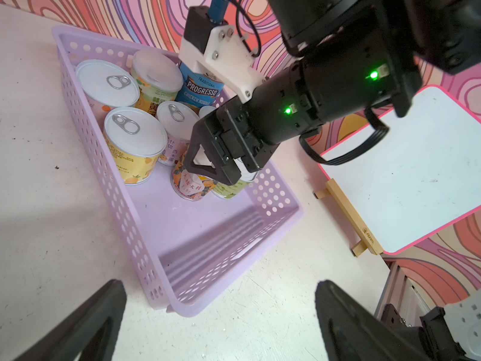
[request] How far left or right should I steer the arm to line up with the tall blue Progresso can near 200,88 in m? Reply in plain English.
[reply] Maybe 0.031 m left.
[request] In which lateral direction, left or right, does the lilac basket near 196,238 sit relative to the gripper? Reply in plain English.
[reply] Going by the photo, left.
[request] In which lateral direction, left or right, does the orange-labelled can near 193,187 sit relative to the gripper? Reply in plain English.
[reply] The answer is left.
